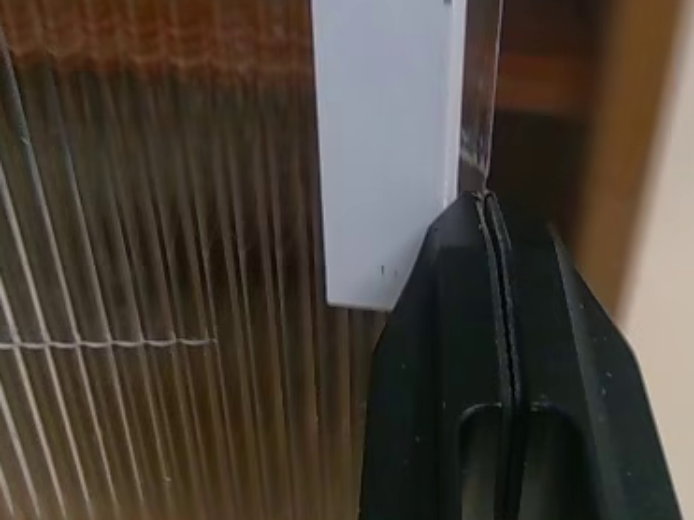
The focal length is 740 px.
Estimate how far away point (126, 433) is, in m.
0.141
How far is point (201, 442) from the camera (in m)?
0.140
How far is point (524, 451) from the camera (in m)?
0.069
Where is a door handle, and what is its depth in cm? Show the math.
Location: (388, 113)
Edges: (317, 115), (461, 115)
Apparent size = 461 − 317 = 144 px
Physical size ≈ 1.8 cm
Depth = focal length × physical size ÷ apparent size = 740 × 1.8 ÷ 144 = 9.2 cm
